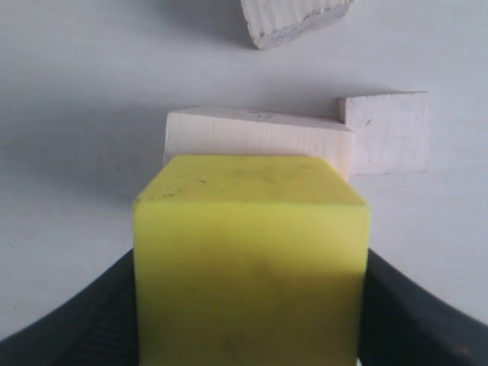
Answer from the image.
[request] How far are the fingers' ends from the yellow cube? Report lengths in centimeters.
[reply] 3 centimetres
